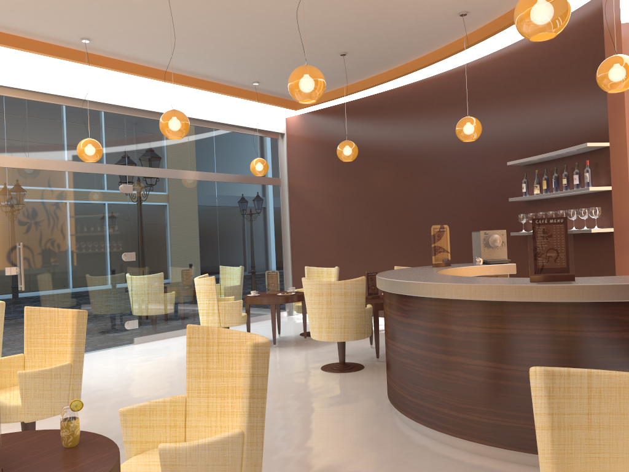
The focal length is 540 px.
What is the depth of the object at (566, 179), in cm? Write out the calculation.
Edge pixels: (564, 165), (566, 190)
Actual size ~ 27.3 cm
Size in pixels = sqrt((566 - 564)**2 + (190 - 165)**2) = 25 px
Distance = focal length * actual size / size in pixels = 540 * 27.3 / 25 = 589.7 cm
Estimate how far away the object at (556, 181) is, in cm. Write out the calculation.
Edge pixels: (555, 167), (556, 192)
Actual size ~ 28.3 cm
Size in pixels = sqrt((556 - 555)**2 + (192 - 167)**2) = 25 px
Distance = focal length * actual size / size in pixels = 540 * 28.3 / 25 = 611.3 cm
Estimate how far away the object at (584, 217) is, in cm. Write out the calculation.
Edge pixels: (583, 208), (584, 229)
Actual size ~ 22.8 cm
Size in pixels = sqrt((584 - 583)**2 + (229 - 208)**2) = 21 px
Distance = focal length * actual size / size in pixels = 540 * 22.8 / 21 = 586.3 cm
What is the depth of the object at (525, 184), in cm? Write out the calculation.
Edge pixels: (524, 172), (525, 196)
Actual size ~ 28.4 cm
Size in pixels = sqrt((525 - 524)**2 + (196 - 172)**2) = 24 px
Distance = focal length * actual size / size in pixels = 540 * 28.4 / 24 = 639.0 cm
